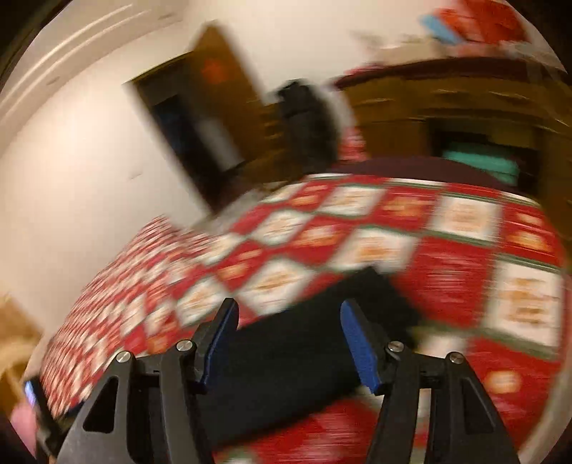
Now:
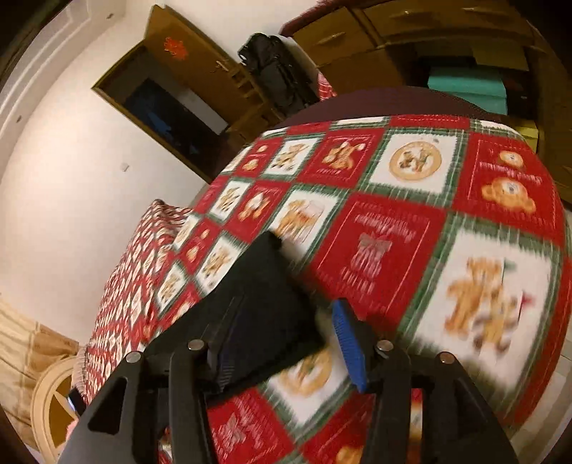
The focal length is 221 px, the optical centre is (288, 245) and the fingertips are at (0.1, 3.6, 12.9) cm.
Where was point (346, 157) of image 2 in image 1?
[413, 209]
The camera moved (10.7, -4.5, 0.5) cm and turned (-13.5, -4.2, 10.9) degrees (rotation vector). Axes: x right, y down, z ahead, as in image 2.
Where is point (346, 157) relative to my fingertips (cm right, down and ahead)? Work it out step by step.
Same point in image 1: (413, 209)
Lens distortion: too large to triangulate
Depth by eye ≈ 23.3 cm
Right of the camera ≈ 6.7 cm
Down from the camera ≈ -10.1 cm
From the fingertips = (right, down, depth) − fingertips = (6.7, -10.1, 23.3) − (0.1, 3.6, 12.9) = (6.6, -13.7, 10.4) cm
Between the fingers? no
